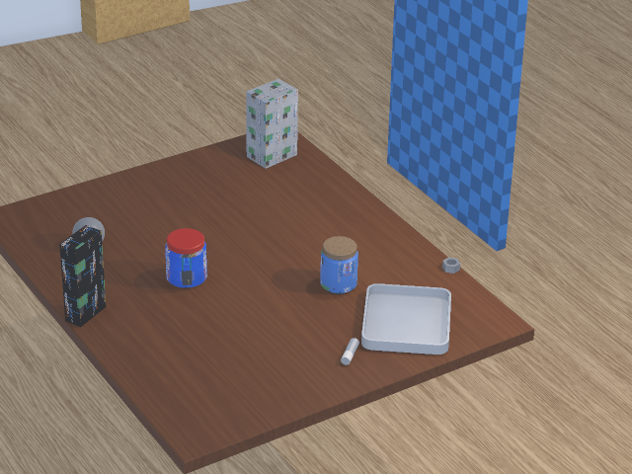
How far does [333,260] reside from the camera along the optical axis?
3.56 m

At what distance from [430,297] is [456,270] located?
0.372ft

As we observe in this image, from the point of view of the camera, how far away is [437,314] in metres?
3.54

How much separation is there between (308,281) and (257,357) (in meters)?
0.28

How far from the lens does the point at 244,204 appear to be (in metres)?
3.87

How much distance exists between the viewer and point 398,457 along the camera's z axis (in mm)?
4209

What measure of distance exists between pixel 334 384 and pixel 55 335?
4.659 ft

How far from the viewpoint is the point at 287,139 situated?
4008 millimetres

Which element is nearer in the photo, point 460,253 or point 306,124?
point 460,253

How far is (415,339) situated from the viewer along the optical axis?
347.4cm

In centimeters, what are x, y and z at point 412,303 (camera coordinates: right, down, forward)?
(19.4, 13.4, 357.3)

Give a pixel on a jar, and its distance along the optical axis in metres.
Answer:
(186, 258), 3.561 metres

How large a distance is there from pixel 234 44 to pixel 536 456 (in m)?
2.23

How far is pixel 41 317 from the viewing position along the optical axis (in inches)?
183.09

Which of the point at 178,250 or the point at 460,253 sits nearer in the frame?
the point at 178,250

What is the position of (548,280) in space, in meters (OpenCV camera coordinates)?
(0.632, 0.119, 4.829)

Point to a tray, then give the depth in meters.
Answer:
(407,319), 3.528 meters

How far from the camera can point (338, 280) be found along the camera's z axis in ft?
11.74

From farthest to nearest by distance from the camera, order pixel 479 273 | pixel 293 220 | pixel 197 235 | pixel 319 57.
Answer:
pixel 319 57 > pixel 479 273 > pixel 293 220 > pixel 197 235
